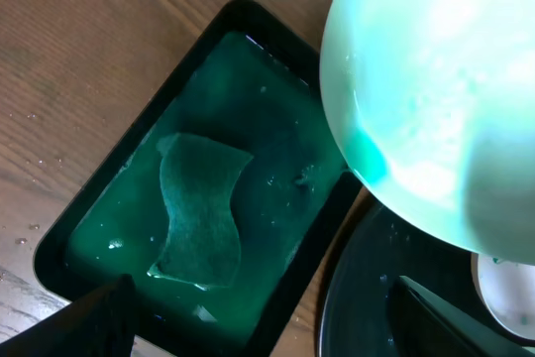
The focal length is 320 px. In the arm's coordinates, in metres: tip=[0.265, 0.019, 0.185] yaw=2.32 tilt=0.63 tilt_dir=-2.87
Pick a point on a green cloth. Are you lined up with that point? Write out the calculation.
Green cloth: at (202, 167)
Spot straight below the gripper: (189, 239)
Gap right in the image ≈ 0.010 m
Gap up in the image ≈ 0.060 m
Image right, in the arm's axes = (cos(yaw), sin(yaw)) = (cos(2.32), sin(2.32)) = (-0.681, 0.732)
Image up, in the arm's axes = (-sin(yaw), cos(yaw)) = (-0.732, -0.681)
Move = gap right × image right + gap up × image up = 0.010 × (-0.681, 0.732) + 0.060 × (-0.732, -0.681) = (-0.051, -0.034) m
Target = tip + move = (0.265, 0.019) + (-0.051, -0.034) = (0.214, -0.015) m
Distance to move = √((-0.051)² + (-0.034)²) = 0.061 m
Lined up (within 0.02 m)? 0.061 ≥ 0.02, so no
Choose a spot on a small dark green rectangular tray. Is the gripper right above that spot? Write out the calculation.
Small dark green rectangular tray: at (244, 18)
Spot straight below the gripper: (189, 239)
Gap right in the image ≈ 0.040 m
Gap up in the image ≈ 0.195 m
Image right, in the arm's axes = (cos(yaw), sin(yaw)) = (cos(2.32), sin(2.32)) = (-0.681, 0.732)
Image up, in the arm's axes = (-sin(yaw), cos(yaw)) = (-0.732, -0.681)
Move = gap right × image right + gap up × image up = 0.040 × (-0.681, 0.732) + 0.195 × (-0.732, -0.681) = (-0.170, -0.104) m
Target = tip + move = (0.265, 0.019) + (-0.170, -0.104) = (0.095, -0.085) m
Distance to move = √((-0.170)² + (-0.104)²) = 0.199 m
Lined up (within 0.02 m)? 0.199 ≥ 0.02, so no
